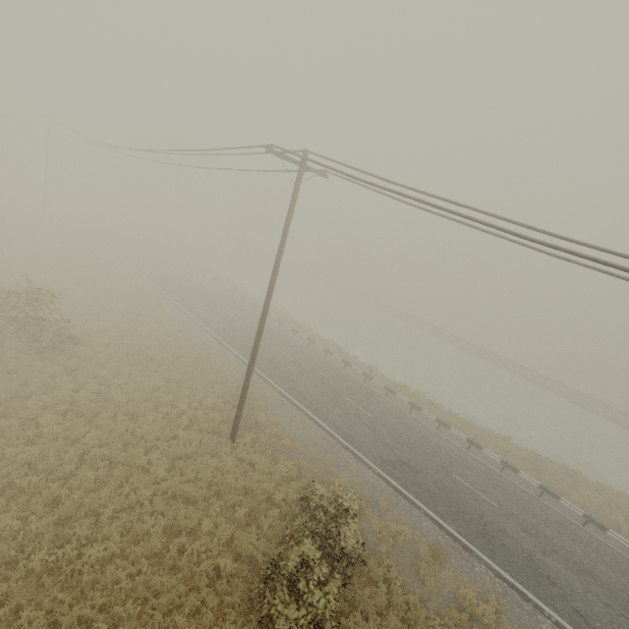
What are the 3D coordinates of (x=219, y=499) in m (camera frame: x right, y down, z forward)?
(-3.42, 6.68, 11.34)

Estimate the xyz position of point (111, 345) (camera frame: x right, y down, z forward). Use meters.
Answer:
(-11.85, 1.81, 18.36)

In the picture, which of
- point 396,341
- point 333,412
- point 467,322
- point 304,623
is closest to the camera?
point 304,623

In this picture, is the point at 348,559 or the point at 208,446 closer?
the point at 348,559

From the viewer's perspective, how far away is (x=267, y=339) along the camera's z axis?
25844 millimetres

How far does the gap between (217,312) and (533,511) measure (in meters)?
25.4

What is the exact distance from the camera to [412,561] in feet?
37.4

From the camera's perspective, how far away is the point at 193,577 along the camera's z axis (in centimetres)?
898

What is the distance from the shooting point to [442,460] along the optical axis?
1747cm

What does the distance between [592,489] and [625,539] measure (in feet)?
16.9

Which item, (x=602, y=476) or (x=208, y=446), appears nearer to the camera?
(x=208, y=446)

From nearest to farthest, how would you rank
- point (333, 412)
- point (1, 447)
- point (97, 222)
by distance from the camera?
point (1, 447) → point (333, 412) → point (97, 222)

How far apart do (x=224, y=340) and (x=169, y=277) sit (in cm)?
1442

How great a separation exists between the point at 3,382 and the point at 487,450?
24.5 meters

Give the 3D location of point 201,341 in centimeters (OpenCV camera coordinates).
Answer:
(-804, 193, 2247)

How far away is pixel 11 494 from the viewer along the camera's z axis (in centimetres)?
948

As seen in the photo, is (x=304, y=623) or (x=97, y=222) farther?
(x=97, y=222)

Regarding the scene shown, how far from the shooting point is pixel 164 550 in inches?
368

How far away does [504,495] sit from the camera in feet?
53.3

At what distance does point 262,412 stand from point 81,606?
9.34 metres
